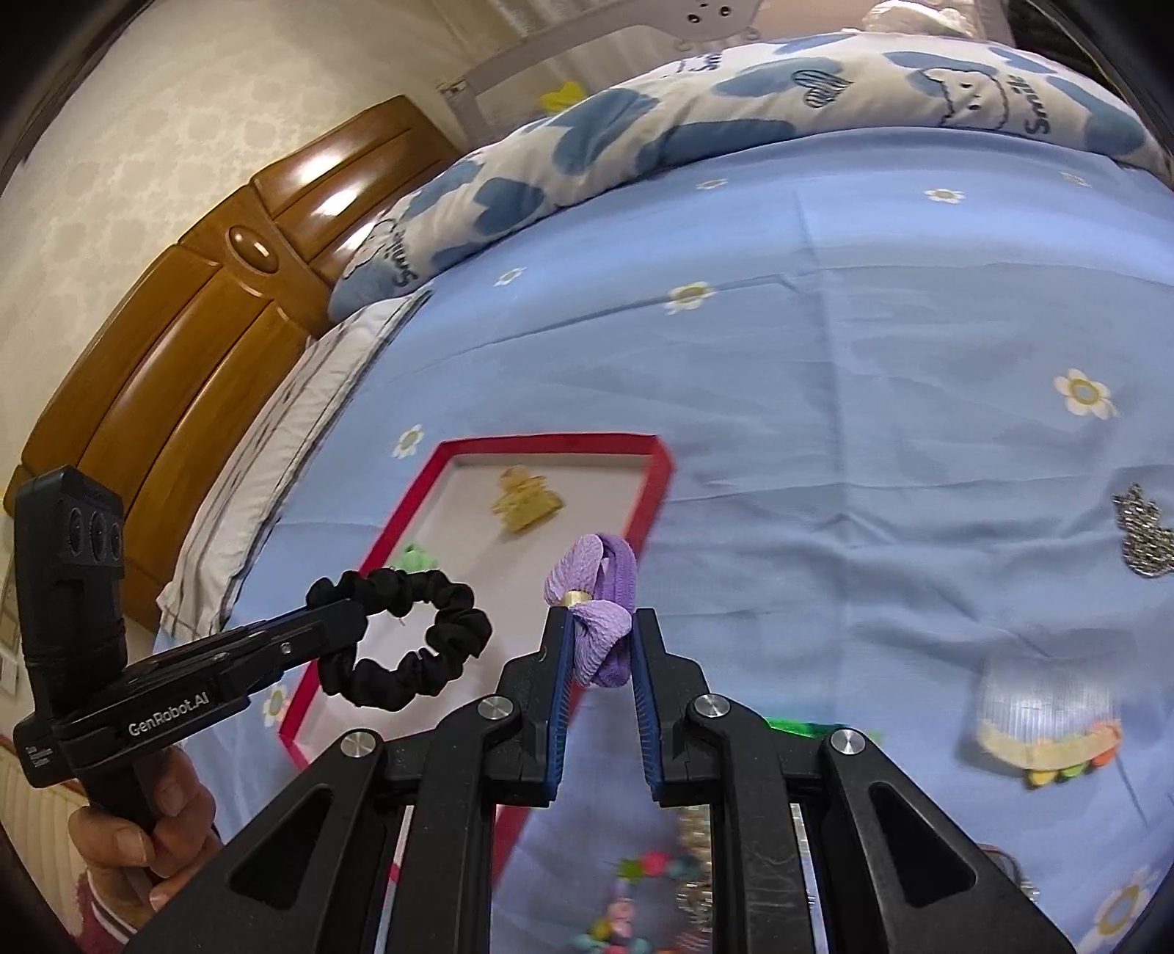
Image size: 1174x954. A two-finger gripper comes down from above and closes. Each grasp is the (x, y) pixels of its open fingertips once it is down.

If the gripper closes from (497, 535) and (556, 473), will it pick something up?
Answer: Yes

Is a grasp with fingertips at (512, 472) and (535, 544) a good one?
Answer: Yes

